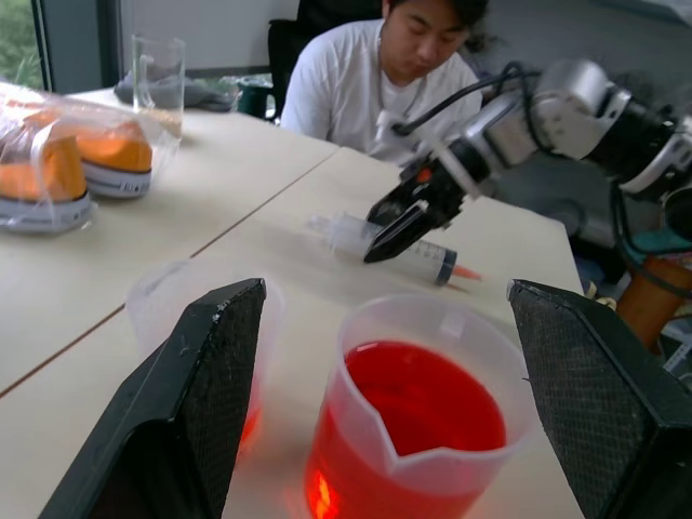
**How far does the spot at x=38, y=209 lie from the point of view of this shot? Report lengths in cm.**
33.9

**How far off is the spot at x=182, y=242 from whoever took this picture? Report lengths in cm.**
39.4

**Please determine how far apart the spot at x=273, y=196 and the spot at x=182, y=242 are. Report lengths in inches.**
5.9

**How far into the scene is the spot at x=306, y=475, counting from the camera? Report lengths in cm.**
22.5

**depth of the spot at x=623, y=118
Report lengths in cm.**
31.7

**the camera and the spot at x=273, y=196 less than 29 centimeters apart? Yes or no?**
no

